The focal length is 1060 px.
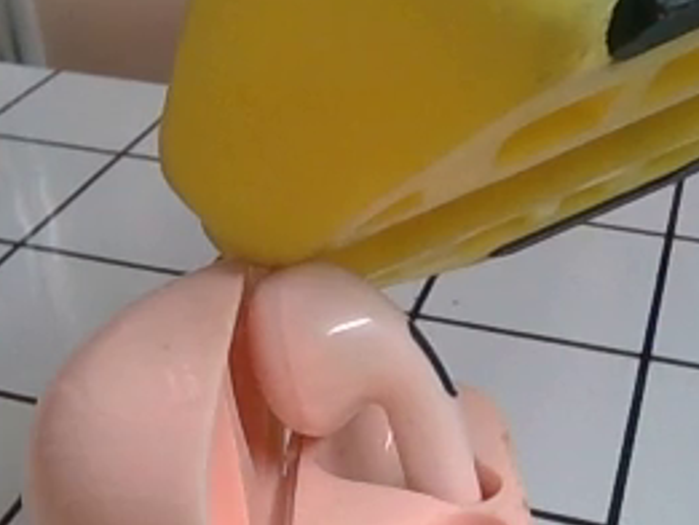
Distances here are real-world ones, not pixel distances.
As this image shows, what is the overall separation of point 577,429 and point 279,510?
12.84 inches

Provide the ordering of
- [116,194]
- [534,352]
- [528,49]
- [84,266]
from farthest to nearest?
[116,194]
[84,266]
[534,352]
[528,49]

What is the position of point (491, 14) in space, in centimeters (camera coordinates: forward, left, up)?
(7.1, -1.0, 1.7)

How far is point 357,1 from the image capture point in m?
0.076

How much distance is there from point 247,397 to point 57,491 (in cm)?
2.2

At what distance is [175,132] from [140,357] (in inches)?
0.88

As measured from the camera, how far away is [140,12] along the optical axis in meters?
0.738

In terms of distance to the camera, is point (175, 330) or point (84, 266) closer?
point (175, 330)

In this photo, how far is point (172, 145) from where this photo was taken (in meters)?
0.091

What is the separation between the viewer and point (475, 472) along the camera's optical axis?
9.1 centimetres

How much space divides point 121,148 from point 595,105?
54.4 centimetres

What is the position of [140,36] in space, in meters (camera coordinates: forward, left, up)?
(0.748, 0.145, 0.157)

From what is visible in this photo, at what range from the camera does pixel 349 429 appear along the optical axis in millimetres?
94

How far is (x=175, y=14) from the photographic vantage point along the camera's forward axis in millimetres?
730

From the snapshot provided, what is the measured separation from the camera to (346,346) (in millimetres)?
88

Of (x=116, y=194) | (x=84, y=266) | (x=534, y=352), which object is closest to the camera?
(x=534, y=352)

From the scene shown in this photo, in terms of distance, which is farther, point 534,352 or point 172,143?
point 534,352

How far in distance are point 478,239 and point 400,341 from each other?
0.036 meters

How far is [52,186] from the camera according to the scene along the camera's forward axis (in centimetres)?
57.2

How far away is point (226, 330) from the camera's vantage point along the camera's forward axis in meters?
0.081

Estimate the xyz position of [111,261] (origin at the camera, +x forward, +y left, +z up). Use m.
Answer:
(0.508, 0.113, 0.000)

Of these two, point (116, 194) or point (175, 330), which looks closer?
point (175, 330)
